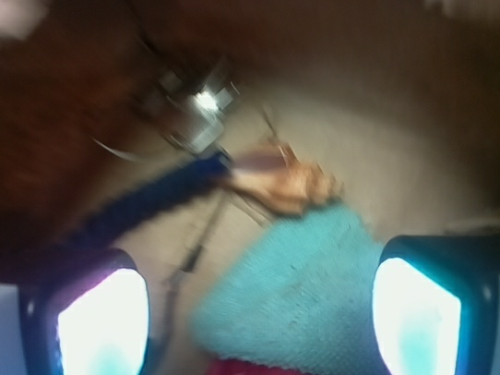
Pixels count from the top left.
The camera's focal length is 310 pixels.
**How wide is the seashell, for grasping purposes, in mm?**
28mm

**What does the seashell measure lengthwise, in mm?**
49mm

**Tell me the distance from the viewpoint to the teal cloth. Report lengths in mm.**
119mm

